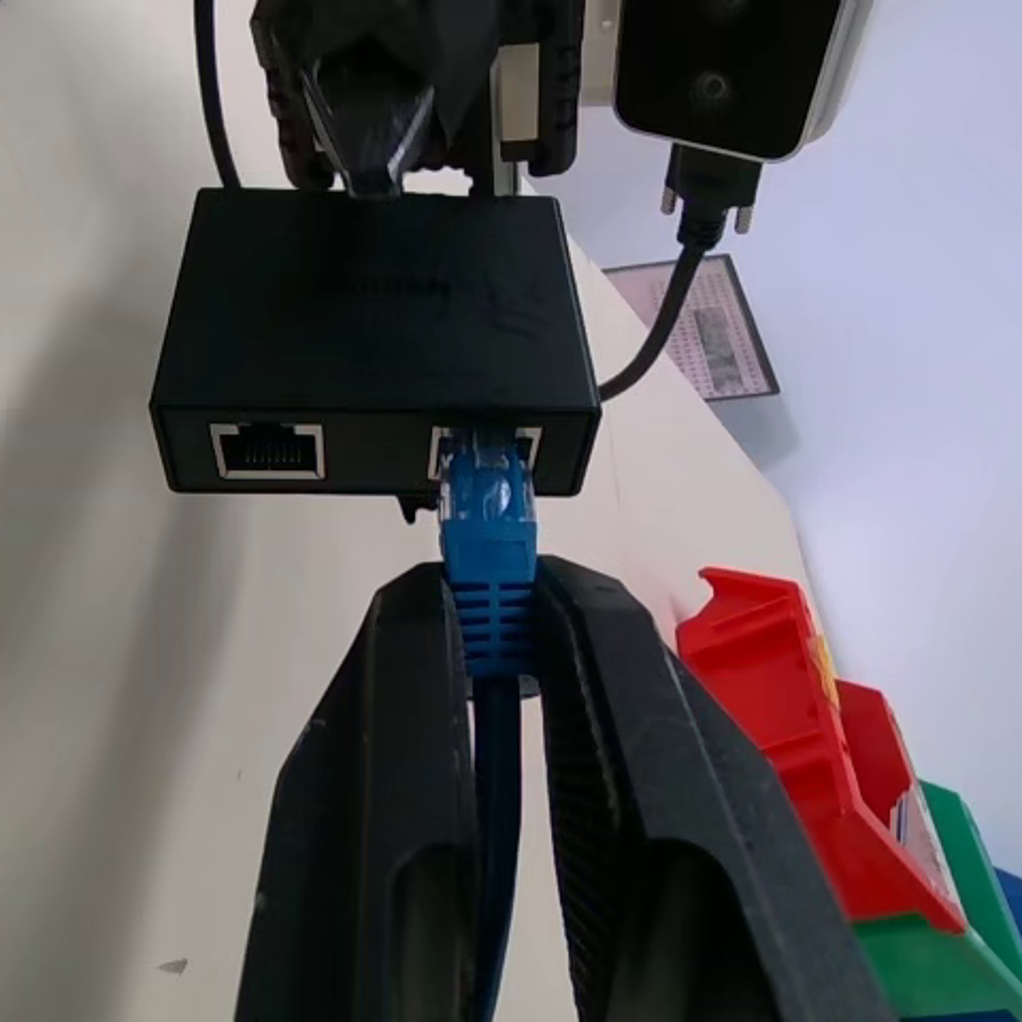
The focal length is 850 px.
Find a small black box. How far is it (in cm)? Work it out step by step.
Position in the image: (341, 331)
Edge pixels: (166, 339), (585, 347)
Size in pixels = √((585 - 166)² + (347 - 339)²) = 419 px
True size ≈ 6.1 cm
Distance = focal length × true size / size in pixels = 850 × 6.1 / 419 = 12.4 cm
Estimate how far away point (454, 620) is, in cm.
8.3
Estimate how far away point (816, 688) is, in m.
0.399
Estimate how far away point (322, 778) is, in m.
0.067
